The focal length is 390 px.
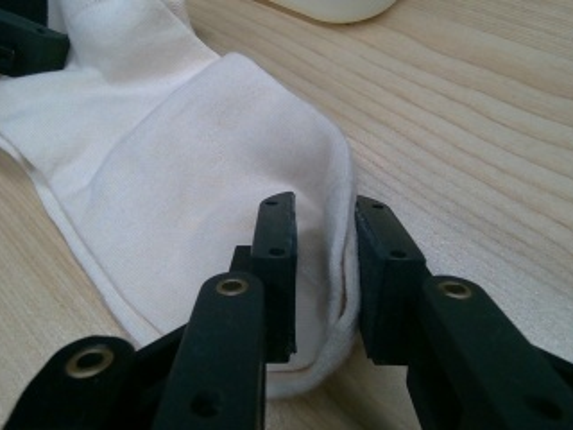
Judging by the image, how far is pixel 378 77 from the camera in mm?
146

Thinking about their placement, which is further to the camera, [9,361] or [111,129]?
[111,129]

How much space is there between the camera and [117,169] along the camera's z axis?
0.400 ft

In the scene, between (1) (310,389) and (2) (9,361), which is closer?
(1) (310,389)

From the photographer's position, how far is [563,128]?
12.3 centimetres

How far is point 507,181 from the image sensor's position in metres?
0.117

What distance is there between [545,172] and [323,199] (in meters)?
0.071

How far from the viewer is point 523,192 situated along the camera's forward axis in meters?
0.114

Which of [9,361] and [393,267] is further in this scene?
[9,361]

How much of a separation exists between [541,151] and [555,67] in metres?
0.040

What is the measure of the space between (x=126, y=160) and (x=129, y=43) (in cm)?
4.9

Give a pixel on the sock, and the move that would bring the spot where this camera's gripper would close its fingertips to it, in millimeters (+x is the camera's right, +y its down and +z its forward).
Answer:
(199, 180), offset (-34, -16, -1)

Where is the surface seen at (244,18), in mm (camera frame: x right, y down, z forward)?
(-19, -90, 178)

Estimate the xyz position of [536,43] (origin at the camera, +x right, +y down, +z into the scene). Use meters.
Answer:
(0.093, -0.064, 0.143)

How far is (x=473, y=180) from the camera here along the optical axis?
0.390 ft

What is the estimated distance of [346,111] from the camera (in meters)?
0.140

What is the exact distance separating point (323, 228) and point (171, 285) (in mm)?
42

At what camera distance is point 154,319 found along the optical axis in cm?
9.7
